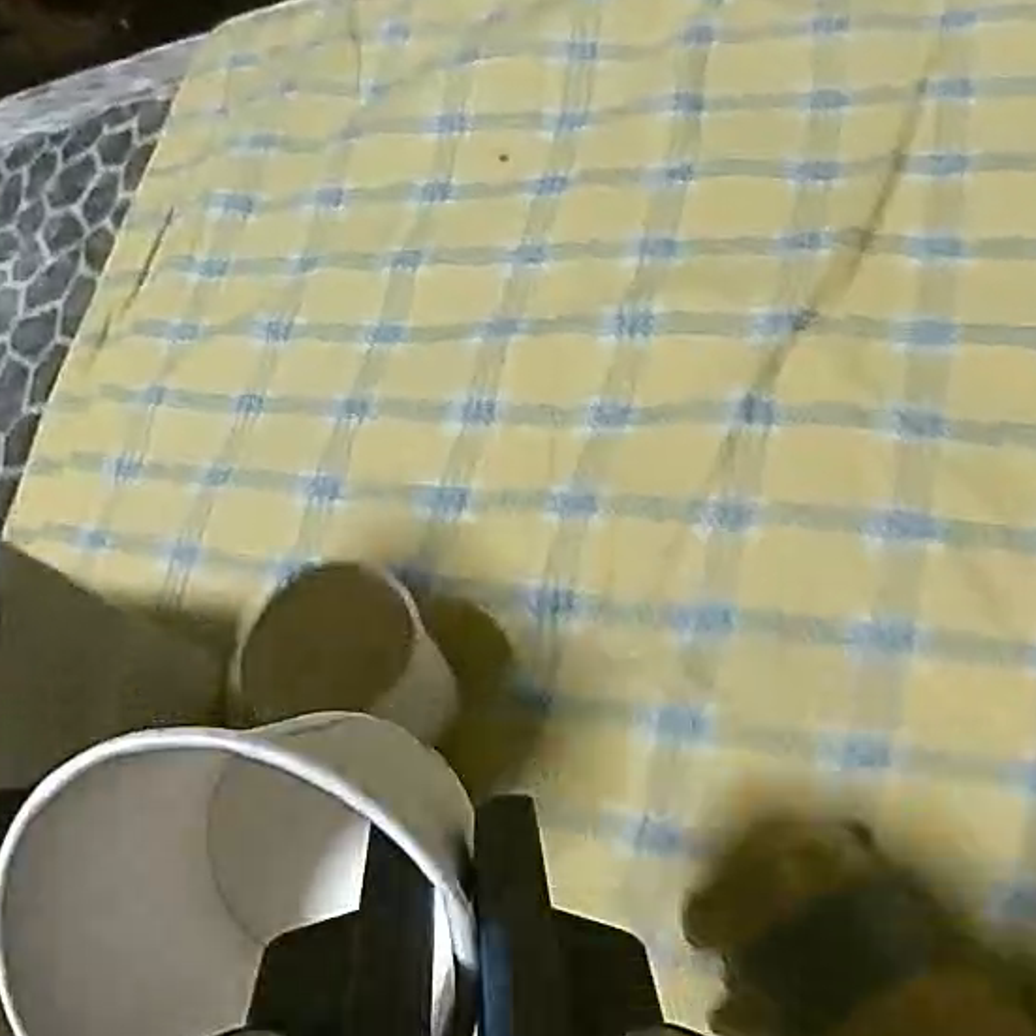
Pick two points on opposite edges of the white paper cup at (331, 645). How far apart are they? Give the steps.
Physical size: about 5.3 cm
Edge pixels: (242, 635), (445, 658)
Size in pixels = sqrt((445 - 242)^2 + (658 - 635)^2) = 204 px
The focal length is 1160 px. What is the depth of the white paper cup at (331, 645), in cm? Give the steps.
Depth = focal length * physical size / size in pixels = 1160 * 5.3 / 204 = 30.1 cm
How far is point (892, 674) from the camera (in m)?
0.250
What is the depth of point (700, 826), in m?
0.262
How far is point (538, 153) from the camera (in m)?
0.376
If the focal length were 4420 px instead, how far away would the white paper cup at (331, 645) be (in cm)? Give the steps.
Depth = focal length * physical size / size in pixels = 4420 * 5.3 / 204 = 114.8 cm
